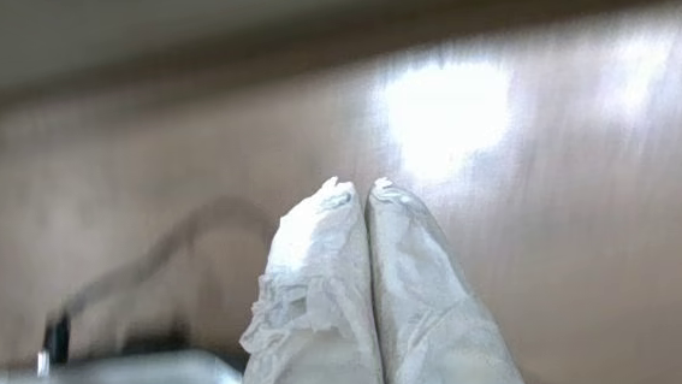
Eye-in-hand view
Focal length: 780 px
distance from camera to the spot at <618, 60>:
922 mm.
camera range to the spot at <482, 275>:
944 mm.
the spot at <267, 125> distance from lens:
996 mm.
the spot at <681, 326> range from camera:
892 mm.
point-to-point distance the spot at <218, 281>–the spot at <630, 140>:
524 mm.
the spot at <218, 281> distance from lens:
991 mm.
